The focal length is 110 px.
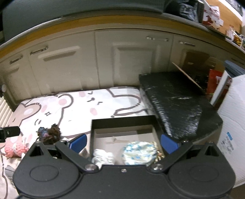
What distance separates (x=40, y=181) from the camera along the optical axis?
34 millimetres

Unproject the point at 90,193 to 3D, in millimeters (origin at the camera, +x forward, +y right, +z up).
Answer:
(37, -15, -37)

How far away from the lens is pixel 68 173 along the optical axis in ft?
0.150

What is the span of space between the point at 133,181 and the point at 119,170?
0.011m

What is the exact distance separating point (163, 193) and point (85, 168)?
0.043 meters

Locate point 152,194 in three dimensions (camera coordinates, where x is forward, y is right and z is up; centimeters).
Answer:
(3.7, 1.2, -3.7)

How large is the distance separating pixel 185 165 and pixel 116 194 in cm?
4.1

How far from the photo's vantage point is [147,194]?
0.122ft

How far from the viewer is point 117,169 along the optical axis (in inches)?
2.13

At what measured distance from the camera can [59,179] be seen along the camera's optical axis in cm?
4.0

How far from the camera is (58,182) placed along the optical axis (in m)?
0.038

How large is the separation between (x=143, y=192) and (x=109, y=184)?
0.016m

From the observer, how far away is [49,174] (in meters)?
0.041

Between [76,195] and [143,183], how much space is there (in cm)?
3.1

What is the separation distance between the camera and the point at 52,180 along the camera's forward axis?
0.038m

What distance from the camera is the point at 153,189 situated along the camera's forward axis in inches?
1.56

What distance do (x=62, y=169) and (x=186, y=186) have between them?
0.205 ft

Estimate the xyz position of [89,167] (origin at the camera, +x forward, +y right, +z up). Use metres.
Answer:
(0.055, -0.020, -0.034)
